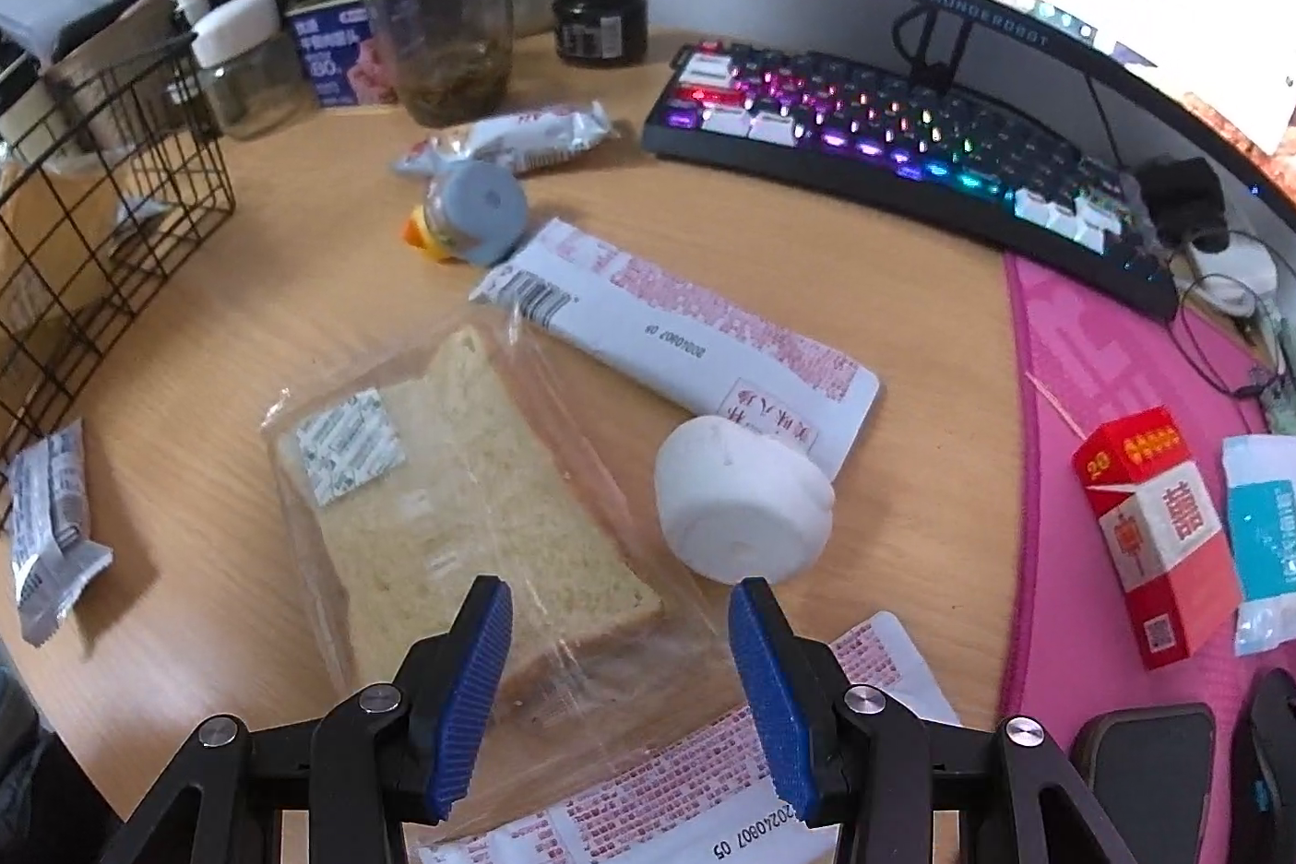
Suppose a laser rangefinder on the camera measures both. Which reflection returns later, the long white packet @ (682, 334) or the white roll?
the long white packet

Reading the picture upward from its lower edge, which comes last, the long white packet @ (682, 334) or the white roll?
the long white packet

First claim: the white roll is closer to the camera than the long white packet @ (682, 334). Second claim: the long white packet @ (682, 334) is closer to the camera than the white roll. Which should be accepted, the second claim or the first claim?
the first claim

